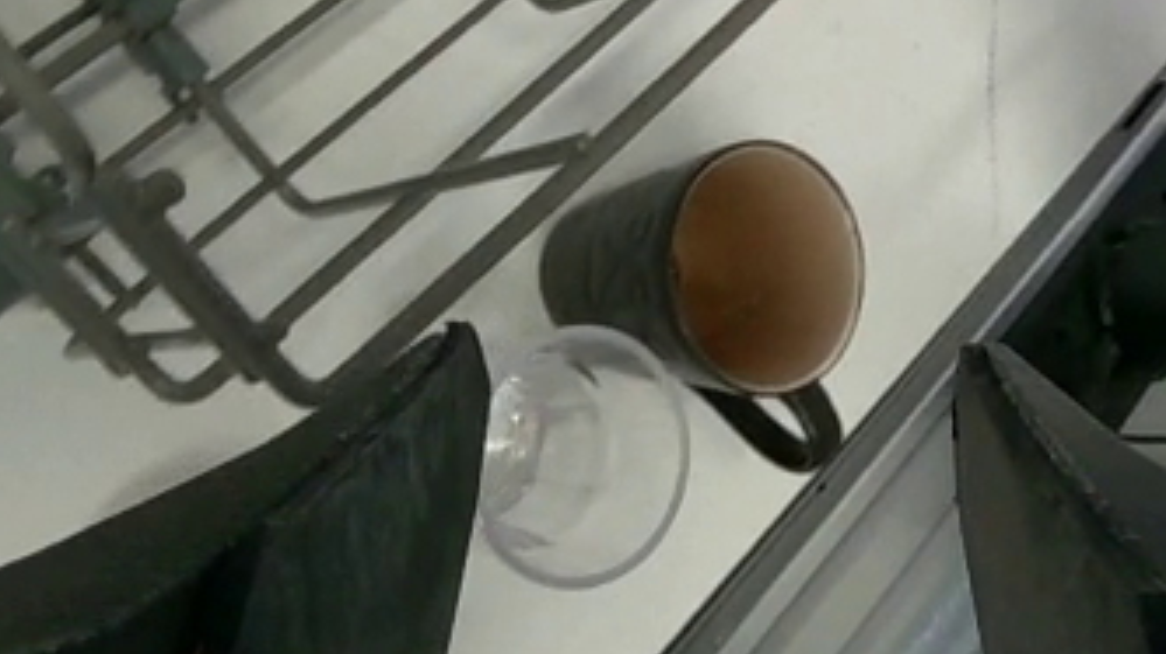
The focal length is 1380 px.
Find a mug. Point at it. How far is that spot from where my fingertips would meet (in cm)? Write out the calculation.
Where the fingertips would meet: at (714, 364), depth ≈ 14.9 cm
Mug: at (723, 260), depth ≈ 42.2 cm
Ahead = object depth - fingertip depth = 42.2 - 14.9 = 27.3 cm
Right of the fingertips ≈ -0.8 cm
Down from the fingertips ≈ 0.1 cm
Distance = √(ahead² + right² + down²) = √(27.3² + (-0.8)² + 0.1²) = 27.3 cm
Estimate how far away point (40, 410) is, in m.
0.32
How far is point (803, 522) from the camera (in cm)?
47.3
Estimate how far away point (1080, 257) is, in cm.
57.3
